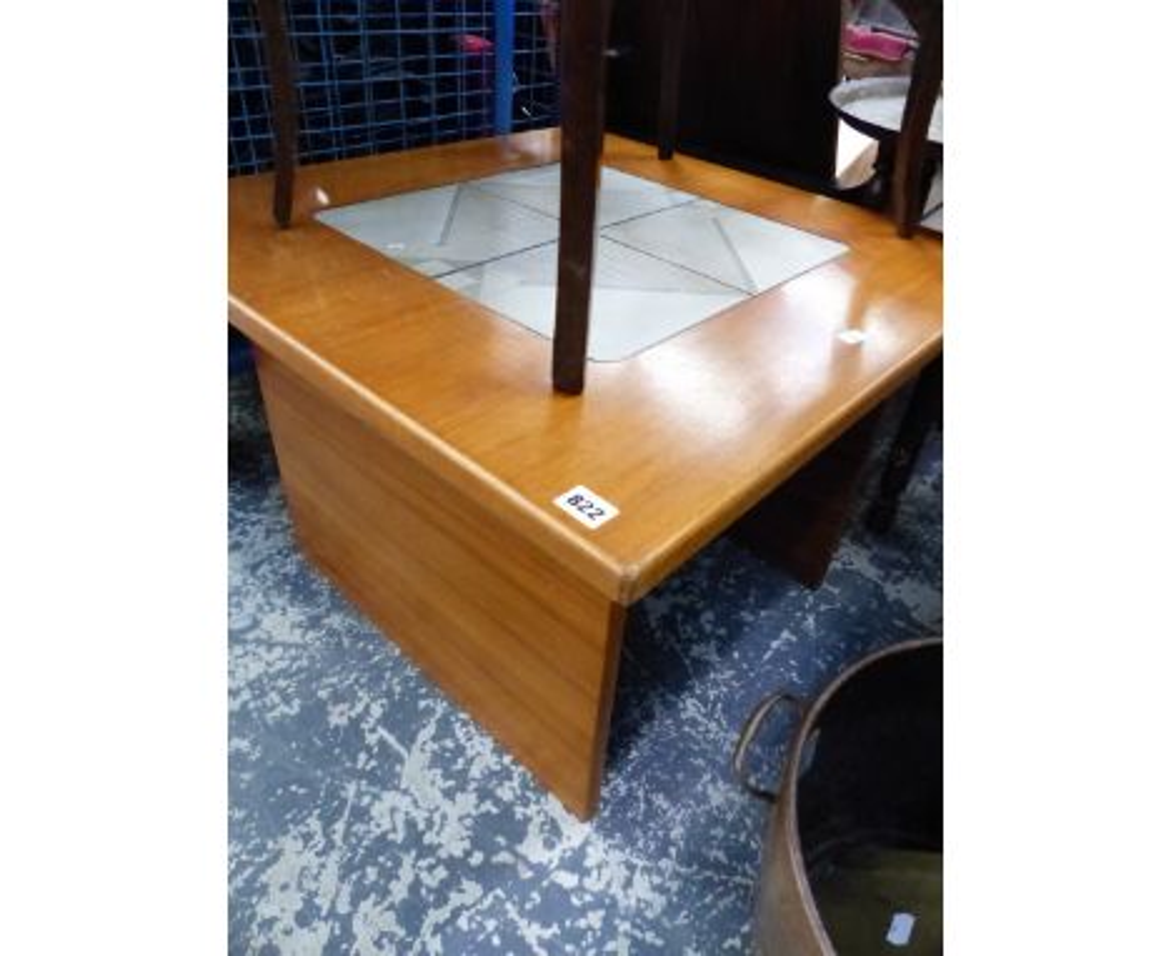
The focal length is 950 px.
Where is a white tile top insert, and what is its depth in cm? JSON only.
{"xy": [634, 254], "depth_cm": 103.5}
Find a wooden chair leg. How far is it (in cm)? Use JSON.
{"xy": [917, 126], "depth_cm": 104.9}
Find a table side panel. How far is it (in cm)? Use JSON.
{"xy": [454, 589], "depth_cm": 91.0}
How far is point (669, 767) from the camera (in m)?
0.974
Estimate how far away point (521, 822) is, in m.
0.912
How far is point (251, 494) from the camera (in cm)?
127.8
